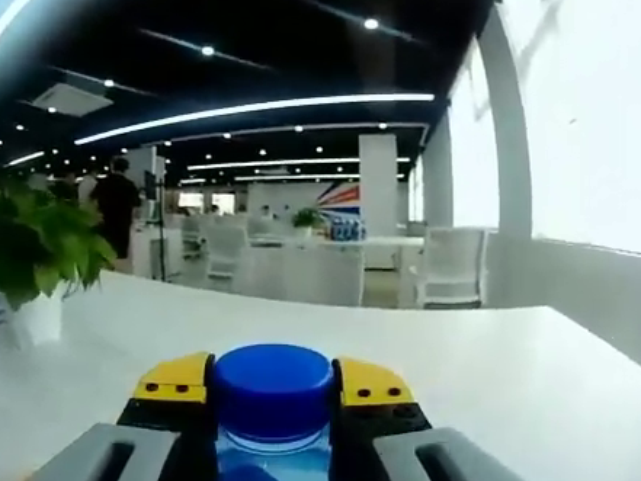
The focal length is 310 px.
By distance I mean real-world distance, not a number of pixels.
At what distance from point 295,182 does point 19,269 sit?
4597 mm

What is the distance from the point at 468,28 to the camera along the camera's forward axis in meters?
2.28

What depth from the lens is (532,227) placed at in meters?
1.64

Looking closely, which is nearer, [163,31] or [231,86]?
[163,31]

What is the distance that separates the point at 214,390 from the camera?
0.271ft

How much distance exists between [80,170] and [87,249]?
17.139 feet

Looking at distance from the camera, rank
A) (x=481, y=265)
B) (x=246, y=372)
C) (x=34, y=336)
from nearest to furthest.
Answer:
1. (x=246, y=372)
2. (x=34, y=336)
3. (x=481, y=265)

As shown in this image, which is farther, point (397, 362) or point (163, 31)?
point (163, 31)

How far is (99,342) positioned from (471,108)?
3469 mm

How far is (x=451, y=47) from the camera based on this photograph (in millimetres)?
2662

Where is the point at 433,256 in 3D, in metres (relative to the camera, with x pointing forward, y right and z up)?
(1.967, 0.760, -0.118)

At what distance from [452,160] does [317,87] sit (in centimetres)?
199.6

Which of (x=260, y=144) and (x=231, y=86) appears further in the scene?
(x=260, y=144)

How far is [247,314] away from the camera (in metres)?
0.82

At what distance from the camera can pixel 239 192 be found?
185.98 inches

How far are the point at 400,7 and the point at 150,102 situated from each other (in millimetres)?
3262

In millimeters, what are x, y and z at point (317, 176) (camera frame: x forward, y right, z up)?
(4832, -37, 1012)

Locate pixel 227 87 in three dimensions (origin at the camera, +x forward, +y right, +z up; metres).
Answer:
(3.334, -1.112, 1.877)

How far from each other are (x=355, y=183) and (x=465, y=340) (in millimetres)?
4418

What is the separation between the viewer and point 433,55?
2.85 m

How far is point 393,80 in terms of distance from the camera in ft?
11.13

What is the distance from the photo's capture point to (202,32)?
2.28 meters

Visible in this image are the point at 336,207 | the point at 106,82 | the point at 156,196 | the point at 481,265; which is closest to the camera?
the point at 481,265
